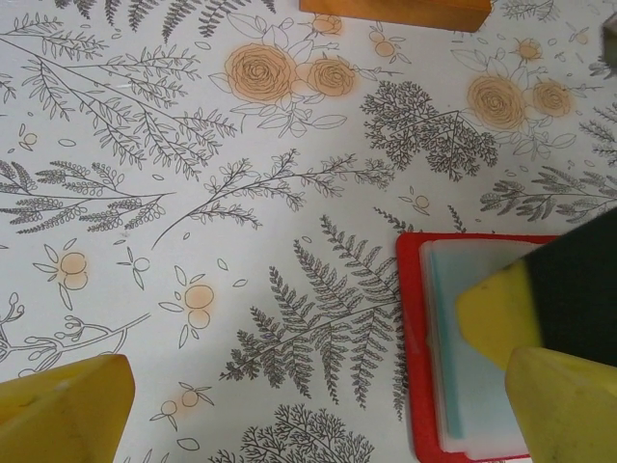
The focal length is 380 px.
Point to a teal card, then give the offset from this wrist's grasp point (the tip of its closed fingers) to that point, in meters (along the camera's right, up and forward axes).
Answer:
(458, 371), offset (0.066, -0.030, 0.078)

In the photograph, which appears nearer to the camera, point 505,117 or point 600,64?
point 505,117

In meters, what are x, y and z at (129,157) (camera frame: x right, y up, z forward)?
(-0.091, 0.037, 0.187)

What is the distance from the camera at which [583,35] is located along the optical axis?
26.6 cm

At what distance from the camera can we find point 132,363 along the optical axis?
0.527ft

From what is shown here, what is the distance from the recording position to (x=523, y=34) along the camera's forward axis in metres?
0.256

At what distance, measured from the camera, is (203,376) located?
6.43 inches

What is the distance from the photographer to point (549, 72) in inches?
9.85

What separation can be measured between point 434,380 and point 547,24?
0.258 m

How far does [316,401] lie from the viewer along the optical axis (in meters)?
0.168

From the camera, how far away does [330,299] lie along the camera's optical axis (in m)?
0.182

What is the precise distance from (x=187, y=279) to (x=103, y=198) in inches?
2.24

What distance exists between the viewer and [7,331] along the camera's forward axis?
0.513ft

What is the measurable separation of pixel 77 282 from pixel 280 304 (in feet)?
0.299

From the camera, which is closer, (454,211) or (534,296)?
(534,296)

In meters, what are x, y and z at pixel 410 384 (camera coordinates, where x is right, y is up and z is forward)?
(0.046, -0.071, 0.174)

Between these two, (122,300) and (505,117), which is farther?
(505,117)

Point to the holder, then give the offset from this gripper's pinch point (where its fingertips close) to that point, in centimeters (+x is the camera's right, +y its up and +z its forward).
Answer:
[410,338], offset (4.5, -1.6, 8.4)

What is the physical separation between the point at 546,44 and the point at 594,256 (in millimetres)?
242
